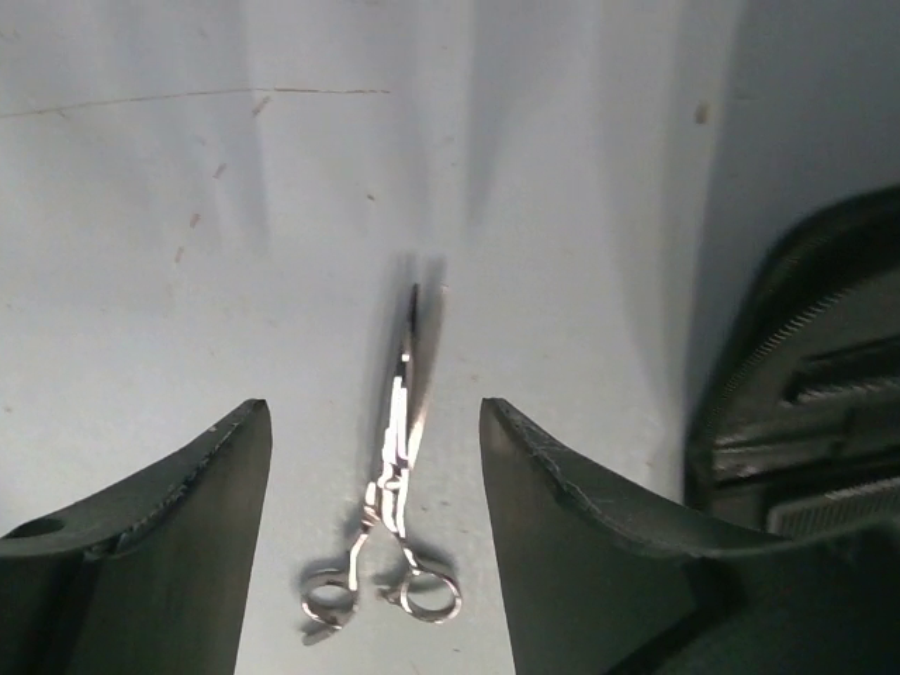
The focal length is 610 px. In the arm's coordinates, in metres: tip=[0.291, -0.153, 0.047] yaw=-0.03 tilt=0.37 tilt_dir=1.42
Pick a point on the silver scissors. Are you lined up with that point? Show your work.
Silver scissors: at (386, 492)
Spot straight below the gripper: (368, 340)
Offset right in the image ~ 0.005 m
Offset up in the image ~ -0.063 m
Image right, in the arm's axes = (cos(yaw), sin(yaw)) = (cos(-0.03), sin(-0.03)) = (1.000, -0.030)
Image up, in the arm's axes = (-sin(yaw), cos(yaw)) = (0.030, 1.000)
Move = offset right * image right + offset up * image up = 0.005 * (1.000, -0.030) + (-0.063) * (0.030, 1.000) = (0.003, -0.063) m
Target = tip + move = (0.291, -0.153) + (0.003, -0.063) = (0.294, -0.216) m
Distance to move = sqrt(0.003**2 + (-0.063)**2) = 0.063 m
Lined up (within 0.02 m)? 0.063 >= 0.02, so no
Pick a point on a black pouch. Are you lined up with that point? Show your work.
Black pouch: at (828, 446)
Spot straight below the gripper: (368, 340)
Offset right in the image ~ 0.154 m
Offset up in the image ~ -0.041 m
Image right, in the arm's axes = (cos(yaw), sin(yaw)) = (cos(-0.03), sin(-0.03)) = (1.000, -0.030)
Image up, in the arm's axes = (-sin(yaw), cos(yaw)) = (0.030, 1.000)
Move = offset right * image right + offset up * image up = 0.154 * (1.000, -0.030) + (-0.041) * (0.030, 1.000) = (0.153, -0.046) m
Target = tip + move = (0.291, -0.153) + (0.153, -0.046) = (0.444, -0.199) m
Distance to move = sqrt(0.153**2 + (-0.046)**2) = 0.160 m
Lined up (within 0.02 m)? 0.160 >= 0.02, so no
